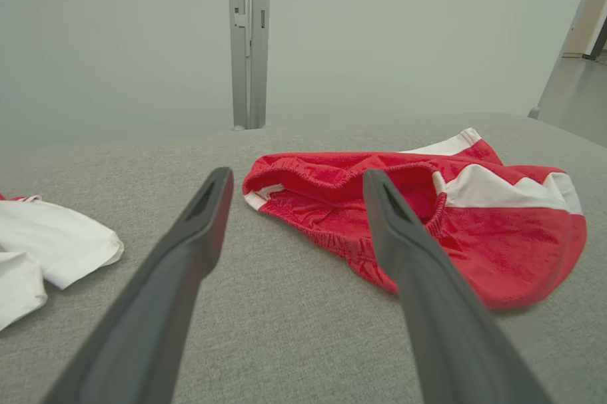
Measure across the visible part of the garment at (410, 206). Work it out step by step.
True size ≈ 30.5 cm
Edge pixels: (244, 181), (585, 234)
Apparent size = √((585 - 244)² + (234 - 181)²) = 345 px
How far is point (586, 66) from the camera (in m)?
3.072
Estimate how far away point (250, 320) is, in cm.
21.0
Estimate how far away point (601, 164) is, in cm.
45.4
